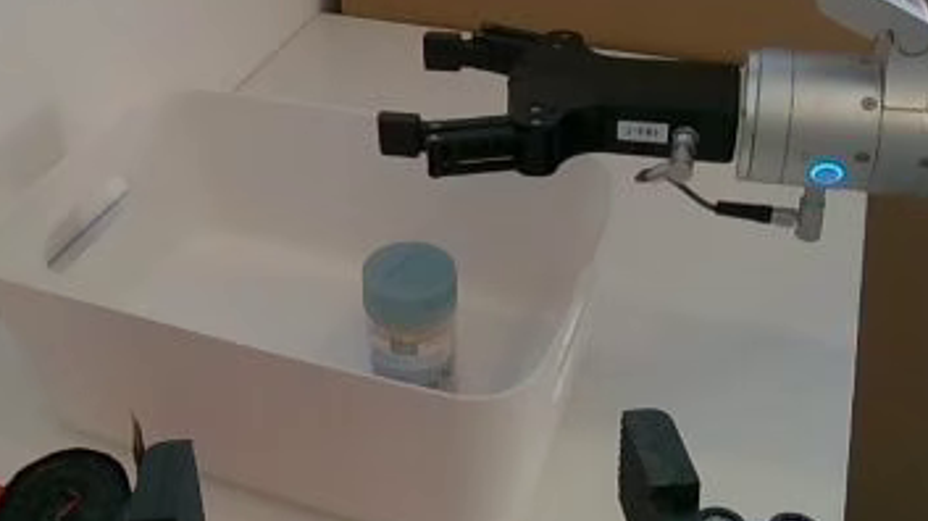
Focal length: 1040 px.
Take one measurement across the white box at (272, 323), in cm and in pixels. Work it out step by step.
Physical span ~ 21.9 cm
Endpoints: (238, 483), (320, 107)
Span in the image = sqrt((320 - 238)**2 + (483 - 107)**2) = 385 px
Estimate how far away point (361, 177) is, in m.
0.629
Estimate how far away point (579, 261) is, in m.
0.576
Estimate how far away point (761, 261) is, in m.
0.649
